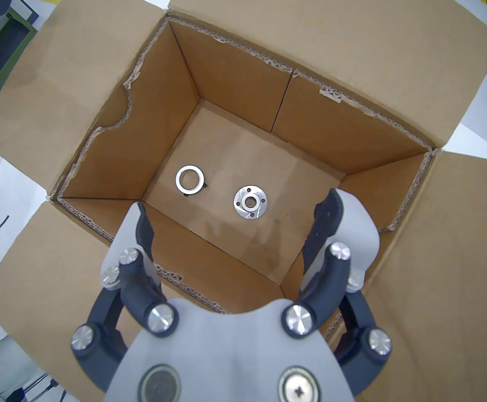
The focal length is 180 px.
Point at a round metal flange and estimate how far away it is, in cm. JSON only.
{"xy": [250, 203], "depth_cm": 31.4}
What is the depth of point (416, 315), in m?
0.125
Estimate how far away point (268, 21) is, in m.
0.158
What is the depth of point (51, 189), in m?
0.172
